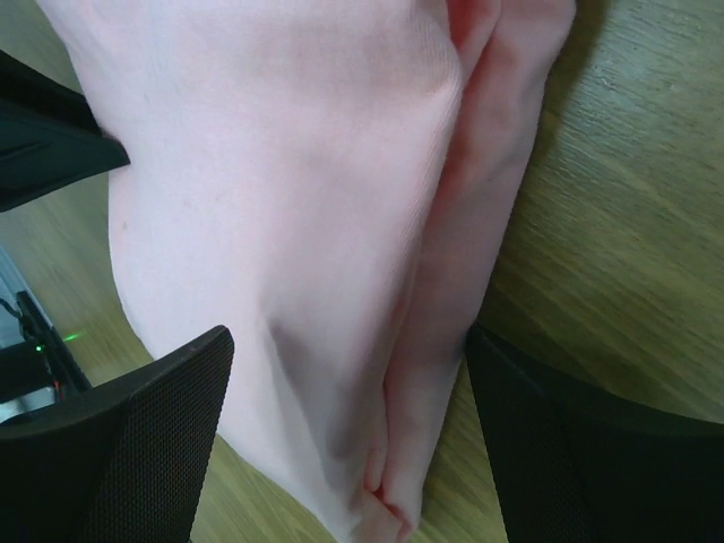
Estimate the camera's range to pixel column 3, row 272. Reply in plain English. Looks like 59.4 cm.
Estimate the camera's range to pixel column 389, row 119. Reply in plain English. Looks like 10.5 cm.
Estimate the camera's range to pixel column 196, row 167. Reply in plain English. Looks like 17.8 cm.
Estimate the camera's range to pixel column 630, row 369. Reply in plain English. Looks like 12.1 cm.
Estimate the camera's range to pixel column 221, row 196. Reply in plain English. Looks like 17.1 cm.
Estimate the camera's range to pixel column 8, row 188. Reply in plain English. Looks like 23.0 cm.
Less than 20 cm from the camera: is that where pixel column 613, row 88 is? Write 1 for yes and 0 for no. 1
